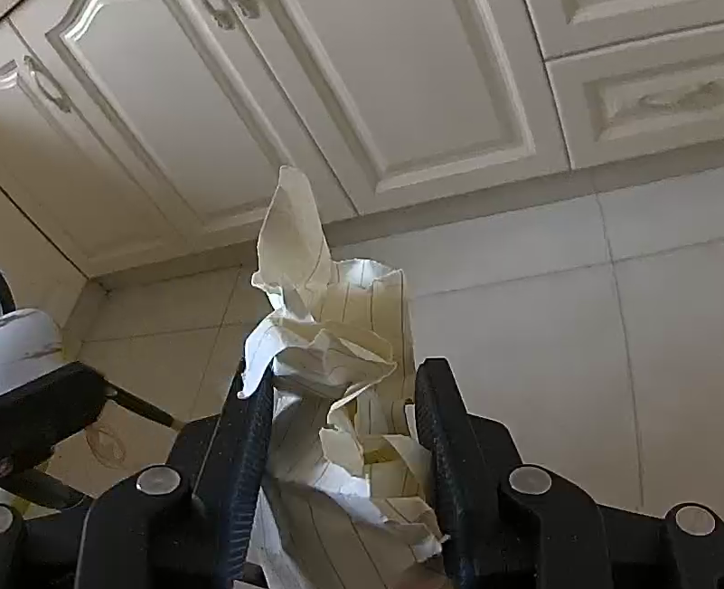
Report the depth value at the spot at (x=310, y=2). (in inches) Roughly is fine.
roughly 29 inches
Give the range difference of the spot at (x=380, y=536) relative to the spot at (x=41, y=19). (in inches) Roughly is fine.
roughly -27 inches
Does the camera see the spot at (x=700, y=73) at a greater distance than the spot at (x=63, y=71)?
no
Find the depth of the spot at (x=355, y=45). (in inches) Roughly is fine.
roughly 31 inches
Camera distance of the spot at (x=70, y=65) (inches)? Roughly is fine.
roughly 34 inches
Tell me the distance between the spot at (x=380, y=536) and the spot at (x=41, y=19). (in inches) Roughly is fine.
roughly 40 inches
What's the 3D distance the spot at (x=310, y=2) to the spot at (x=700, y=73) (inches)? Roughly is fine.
roughly 24 inches
